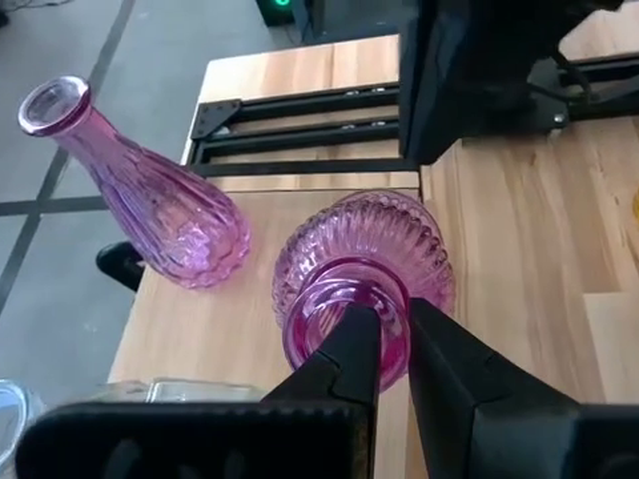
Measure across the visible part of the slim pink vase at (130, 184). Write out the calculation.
Actual size ~ 14.7 cm
Edge pixels: (25, 99), (235, 269)
Size in pixels = sqrt((235 - 25)**2 + (269 - 99)**2) = 270 px
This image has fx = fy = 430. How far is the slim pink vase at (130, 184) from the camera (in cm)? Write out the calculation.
Distance = focal length * actual size / size in pixels = 430 * 14.7 / 270 = 23.4 cm
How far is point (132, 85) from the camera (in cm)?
205.3
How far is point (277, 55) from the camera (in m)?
0.620
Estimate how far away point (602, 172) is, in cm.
44.4
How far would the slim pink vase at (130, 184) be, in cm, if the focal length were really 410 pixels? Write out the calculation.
Distance = focal length * actual size / size in pixels = 410 * 14.7 / 270 = 22.3 cm
